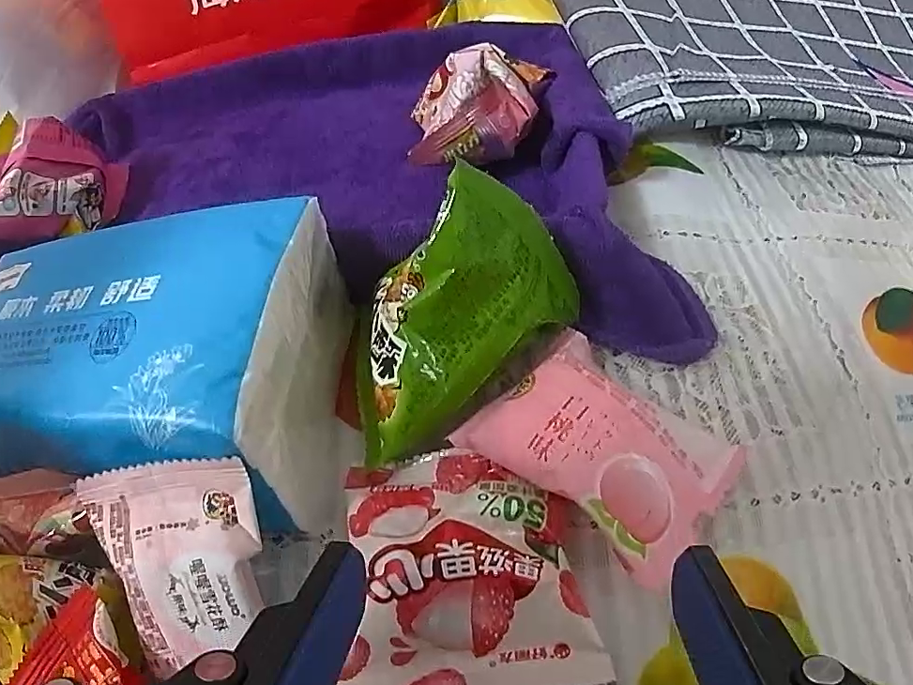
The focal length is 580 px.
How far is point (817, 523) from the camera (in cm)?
15.7
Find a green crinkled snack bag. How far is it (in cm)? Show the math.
Pixel: (489, 277)
Edges: (371, 464), (534, 211)
Span in the image = sqrt((534 - 371)^2 + (464 - 211)^2) = 301 px
Actual span: about 8.7 cm
Depth = focal length * actual span / span in the image = 580 * 8.7 / 301 = 16.8 cm
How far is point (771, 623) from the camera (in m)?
0.084
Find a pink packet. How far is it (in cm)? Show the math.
Pixel: (646, 472)
Edges: (518, 385), (696, 520)
Span in the image = sqrt((696 - 518)^2 + (520 - 385)^2) = 223 px
Actual span: about 6.2 cm
Depth = focal length * actual span / span in the image = 580 * 6.2 / 223 = 16.1 cm
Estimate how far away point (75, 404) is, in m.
0.119
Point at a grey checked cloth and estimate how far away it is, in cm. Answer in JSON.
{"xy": [781, 32], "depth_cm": 28.9}
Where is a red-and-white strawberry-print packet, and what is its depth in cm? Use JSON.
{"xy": [473, 612], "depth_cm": 13.1}
